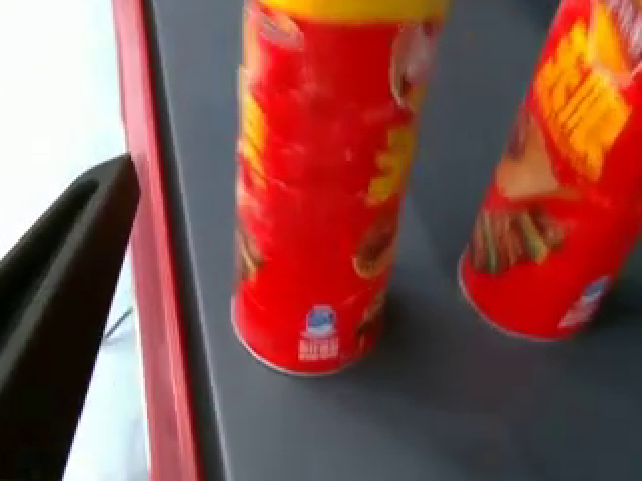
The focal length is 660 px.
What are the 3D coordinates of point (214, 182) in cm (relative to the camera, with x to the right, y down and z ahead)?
(-5.8, -3.2, 35.8)

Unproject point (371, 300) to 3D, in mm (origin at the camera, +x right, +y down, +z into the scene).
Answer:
(20, 24, 265)

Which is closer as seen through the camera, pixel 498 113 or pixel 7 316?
pixel 7 316

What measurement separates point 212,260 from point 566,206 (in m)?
0.168

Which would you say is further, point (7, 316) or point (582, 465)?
point (582, 465)

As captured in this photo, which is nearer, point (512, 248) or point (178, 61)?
point (512, 248)

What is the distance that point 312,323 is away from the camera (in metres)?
0.260

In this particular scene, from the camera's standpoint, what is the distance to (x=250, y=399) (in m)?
0.279

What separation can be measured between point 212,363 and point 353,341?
0.204 ft

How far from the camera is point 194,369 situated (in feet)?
0.952

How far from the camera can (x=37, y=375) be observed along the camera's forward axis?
87 mm

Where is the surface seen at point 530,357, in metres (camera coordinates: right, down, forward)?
(0.096, 0.053, 0.303)

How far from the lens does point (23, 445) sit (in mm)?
83

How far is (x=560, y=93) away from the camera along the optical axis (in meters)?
0.233

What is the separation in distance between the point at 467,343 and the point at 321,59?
0.584 ft

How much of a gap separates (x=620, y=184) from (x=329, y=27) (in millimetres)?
119

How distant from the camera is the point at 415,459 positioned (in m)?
0.268

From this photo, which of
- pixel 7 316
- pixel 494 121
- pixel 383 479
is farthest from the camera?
pixel 494 121

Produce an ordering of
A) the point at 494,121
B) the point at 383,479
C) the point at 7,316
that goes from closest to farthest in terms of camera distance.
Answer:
the point at 7,316 < the point at 383,479 < the point at 494,121

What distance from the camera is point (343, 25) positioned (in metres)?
0.162

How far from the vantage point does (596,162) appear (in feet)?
0.718

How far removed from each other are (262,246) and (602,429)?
0.167 meters

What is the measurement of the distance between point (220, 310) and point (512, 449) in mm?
139
